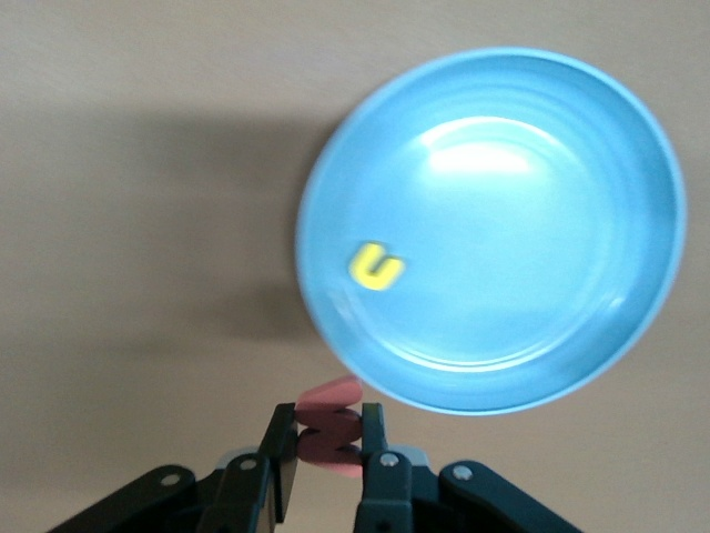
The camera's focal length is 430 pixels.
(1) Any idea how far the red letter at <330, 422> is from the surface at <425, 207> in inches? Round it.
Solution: about 5 inches
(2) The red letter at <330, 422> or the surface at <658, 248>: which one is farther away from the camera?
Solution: the surface at <658, 248>
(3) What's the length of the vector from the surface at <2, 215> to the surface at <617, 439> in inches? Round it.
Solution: about 16 inches
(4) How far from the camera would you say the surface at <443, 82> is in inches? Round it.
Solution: about 8 inches
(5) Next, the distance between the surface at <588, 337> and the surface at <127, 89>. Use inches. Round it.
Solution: about 11 inches
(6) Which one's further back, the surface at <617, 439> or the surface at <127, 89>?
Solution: the surface at <617, 439>
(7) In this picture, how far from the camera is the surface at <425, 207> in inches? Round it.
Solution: about 9 inches
